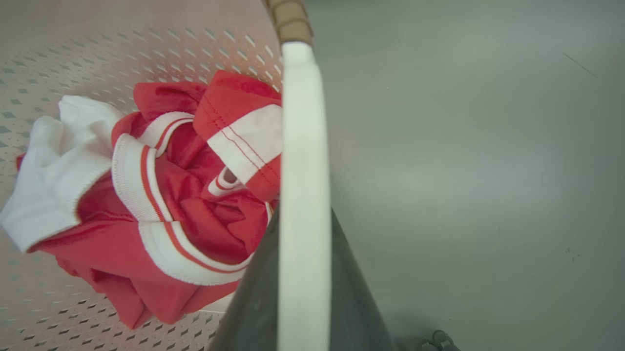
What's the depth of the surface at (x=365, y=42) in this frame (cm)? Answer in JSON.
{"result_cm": 33.4}
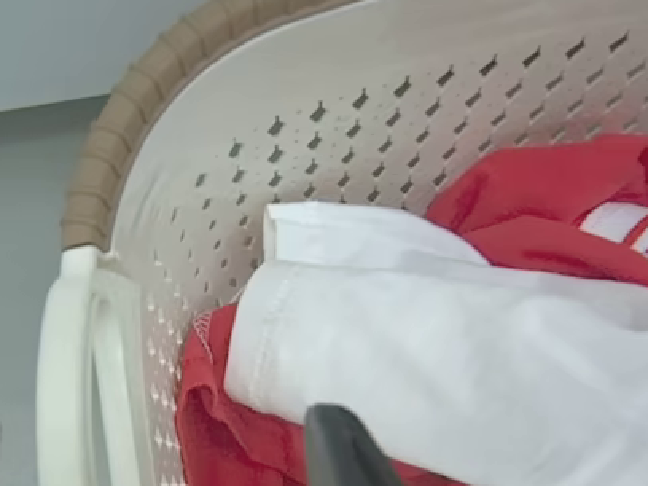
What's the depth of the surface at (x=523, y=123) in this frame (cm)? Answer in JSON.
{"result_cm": 26.0}
